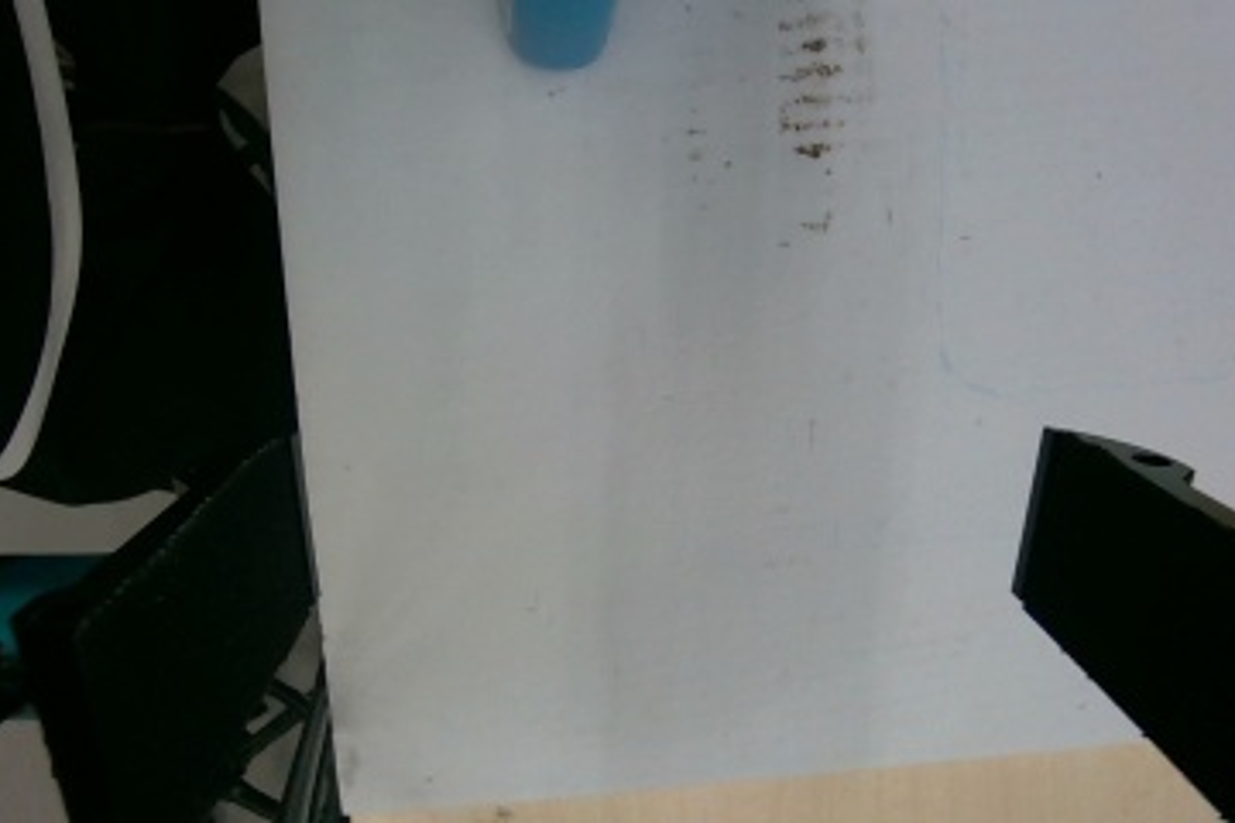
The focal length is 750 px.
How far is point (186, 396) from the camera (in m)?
0.43
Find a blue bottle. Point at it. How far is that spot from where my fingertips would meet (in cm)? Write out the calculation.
Where the fingertips would meet: at (641, 453), depth ≈ 11.2 cm
Blue bottle: at (554, 39), depth ≈ 28.7 cm
Forward = object depth − fingertip depth = 28.7 − 11.2 = 17.5 cm
Right of the fingertips ≈ -2.0 cm
Down from the fingertips ≈ -15.0 cm
Straight-line distance = √(forward² + right² + down²) = √(17.5² + (-2.0)² + (-15.0)²) = 23.1 cm
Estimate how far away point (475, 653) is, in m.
0.36
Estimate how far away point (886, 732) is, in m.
0.38
